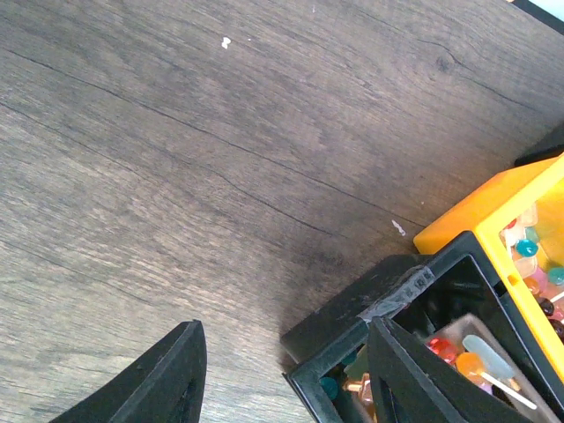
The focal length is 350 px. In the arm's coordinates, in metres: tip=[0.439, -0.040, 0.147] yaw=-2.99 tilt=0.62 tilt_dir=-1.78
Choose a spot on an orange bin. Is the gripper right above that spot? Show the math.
Orange bin: pixel (489, 220)
Spot straight below the gripper: (236, 295)
Gap right in the picture ≈ 0.126 m
Gap up in the picture ≈ 0.043 m
Picture right, in the arm's axes = (cos(yaw), sin(yaw)) = (cos(-2.99), sin(-2.99)) = (-0.989, -0.151)
Picture up, in the arm's axes = (-sin(yaw), cos(yaw)) = (0.151, -0.989)
Move = gap right × picture right + gap up × picture up = 0.126 × (-0.989, -0.151) + 0.043 × (0.151, -0.989) = (-0.118, -0.062) m
Goal = tip + move = (0.439, -0.040) + (-0.118, -0.062) = (0.321, -0.102) m
Distance to move = √((-0.118)² + (-0.062)²) = 0.133 m
Lined up (within 0.02 m)? 0.133 ≥ 0.02, so no
